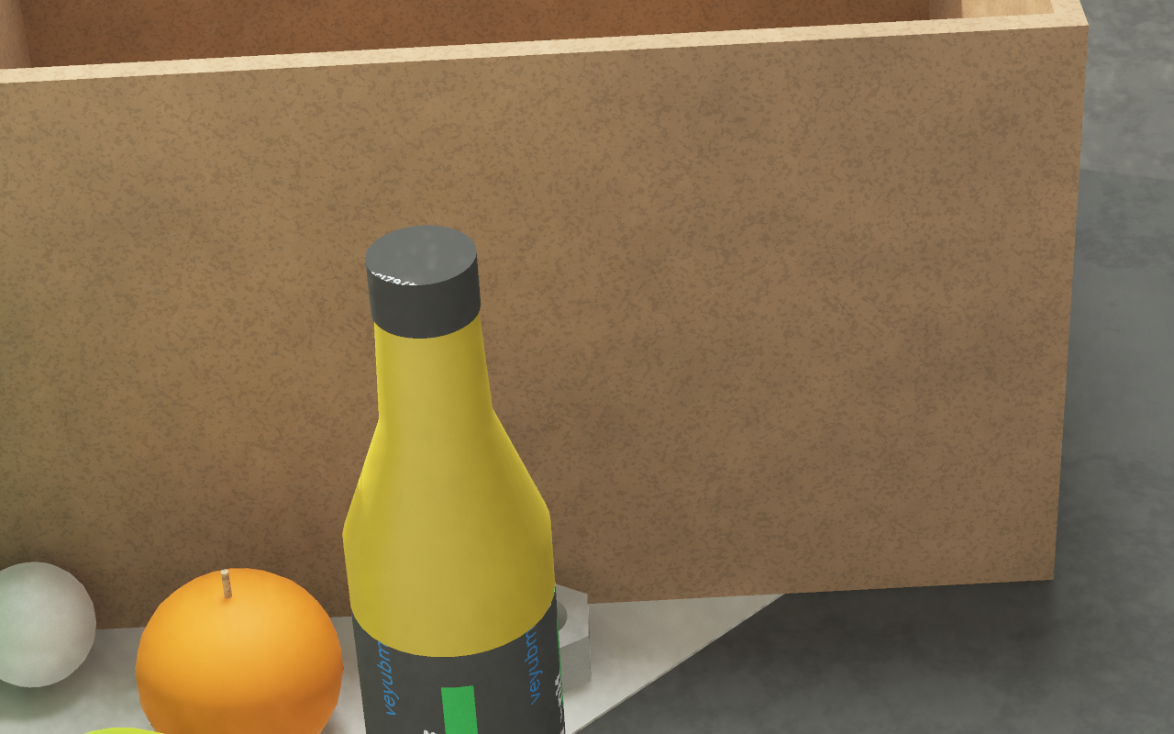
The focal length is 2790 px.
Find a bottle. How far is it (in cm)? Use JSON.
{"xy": [446, 517], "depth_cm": 77.1}
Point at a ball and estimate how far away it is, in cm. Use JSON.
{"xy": [42, 624], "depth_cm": 93.7}
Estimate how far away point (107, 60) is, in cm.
118.6
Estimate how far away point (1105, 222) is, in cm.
117.9
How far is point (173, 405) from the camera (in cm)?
93.3
